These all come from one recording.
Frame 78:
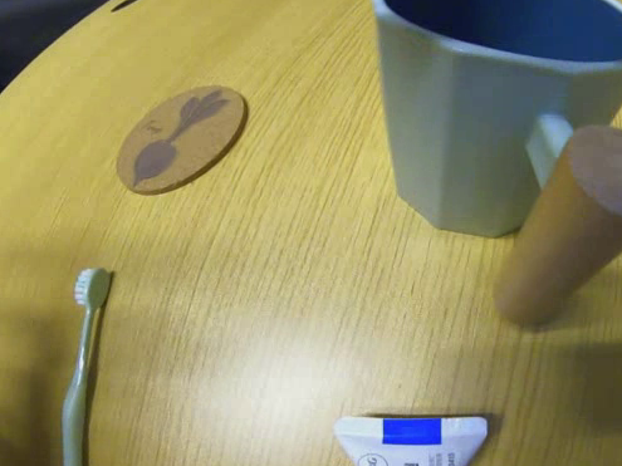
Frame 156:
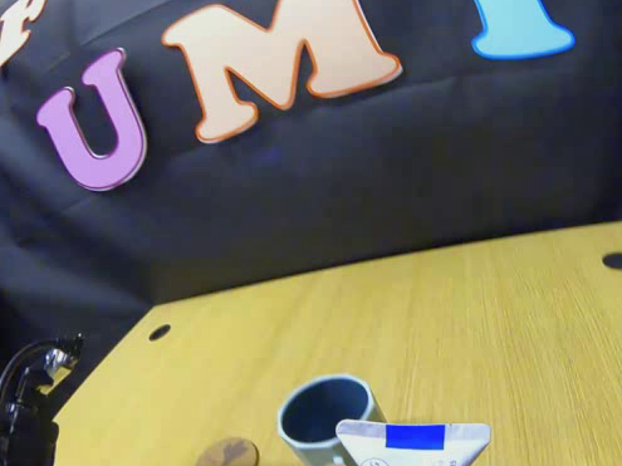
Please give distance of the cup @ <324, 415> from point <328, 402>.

1.4 cm

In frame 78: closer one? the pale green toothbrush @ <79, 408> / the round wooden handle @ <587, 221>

The round wooden handle

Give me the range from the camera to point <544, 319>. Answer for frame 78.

11.9 cm

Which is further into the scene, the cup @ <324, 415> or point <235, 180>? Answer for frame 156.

Point <235, 180>

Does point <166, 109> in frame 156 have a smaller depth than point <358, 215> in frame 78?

No

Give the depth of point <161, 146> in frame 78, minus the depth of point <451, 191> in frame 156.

-44.6 cm

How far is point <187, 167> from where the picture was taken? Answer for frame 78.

21.0 cm

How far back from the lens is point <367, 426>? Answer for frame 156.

11.6 cm

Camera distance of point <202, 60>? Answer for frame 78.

26.5 cm

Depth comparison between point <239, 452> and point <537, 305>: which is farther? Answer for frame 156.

Point <537, 305>

